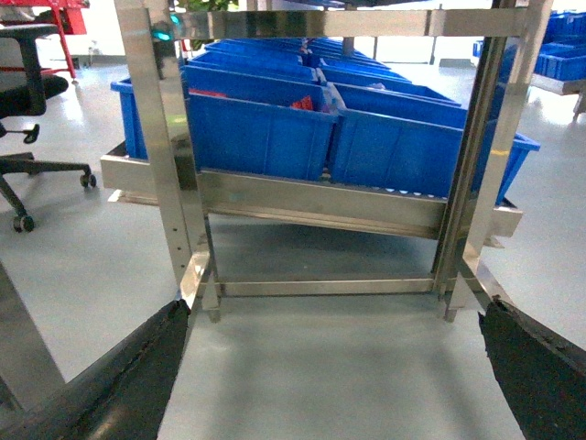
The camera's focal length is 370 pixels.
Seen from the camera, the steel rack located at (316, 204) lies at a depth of 0.85 m.
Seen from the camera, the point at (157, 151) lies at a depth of 0.71 m.
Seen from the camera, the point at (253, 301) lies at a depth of 0.95 m.
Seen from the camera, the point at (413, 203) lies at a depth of 0.86 m.
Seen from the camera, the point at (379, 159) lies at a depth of 0.86 m.
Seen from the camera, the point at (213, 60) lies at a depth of 1.39 m.
